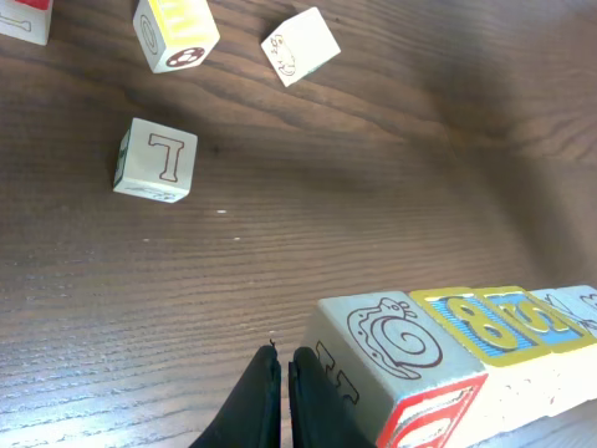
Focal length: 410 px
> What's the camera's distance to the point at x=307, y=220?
25.7 centimetres
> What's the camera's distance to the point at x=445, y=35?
35.8 centimetres
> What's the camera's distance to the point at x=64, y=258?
17.9 centimetres
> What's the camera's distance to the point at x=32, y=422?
16.7 centimetres
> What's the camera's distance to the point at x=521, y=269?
39.1 centimetres
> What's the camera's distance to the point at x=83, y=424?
17.8 centimetres
